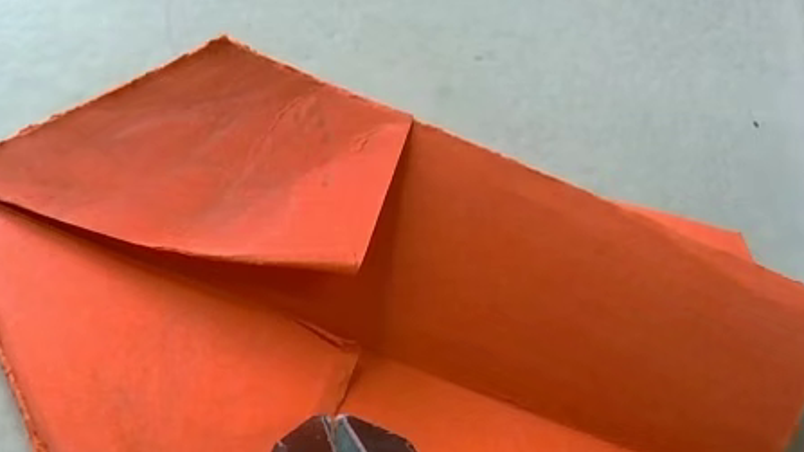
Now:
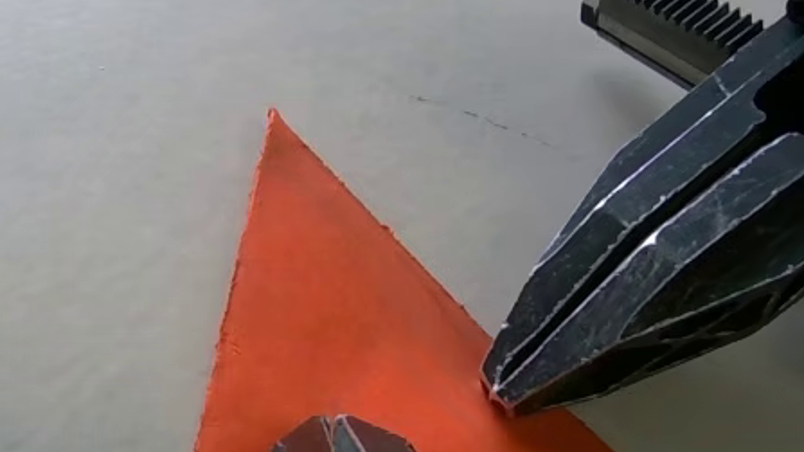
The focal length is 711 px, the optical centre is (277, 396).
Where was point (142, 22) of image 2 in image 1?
out of view
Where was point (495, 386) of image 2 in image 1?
moved
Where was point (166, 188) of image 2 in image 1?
out of view
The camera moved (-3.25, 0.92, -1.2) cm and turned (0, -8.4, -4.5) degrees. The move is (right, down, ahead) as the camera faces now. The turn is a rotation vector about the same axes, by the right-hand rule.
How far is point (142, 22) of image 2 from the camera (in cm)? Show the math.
Match in image 1: out of view, so can't triangulate
Depth ≈ 15.7 cm
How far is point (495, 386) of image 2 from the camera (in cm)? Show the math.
Match in image 1: it moved, so can't triangulate
Depth ≈ 10.9 cm
